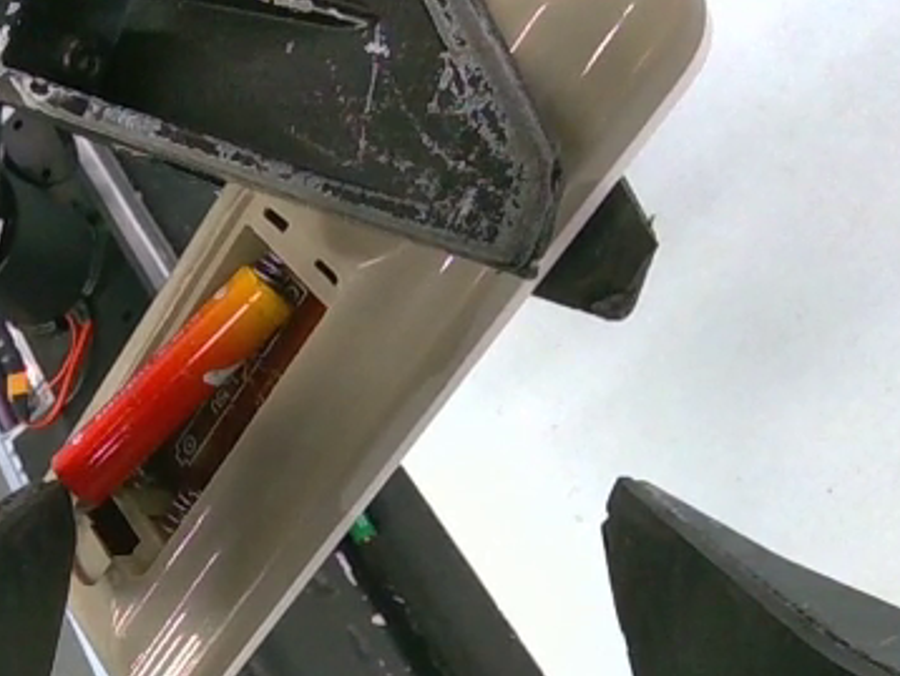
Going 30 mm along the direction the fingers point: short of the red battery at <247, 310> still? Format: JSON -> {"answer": false}
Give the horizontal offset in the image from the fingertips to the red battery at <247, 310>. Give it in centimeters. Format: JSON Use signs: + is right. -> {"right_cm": -1.3}
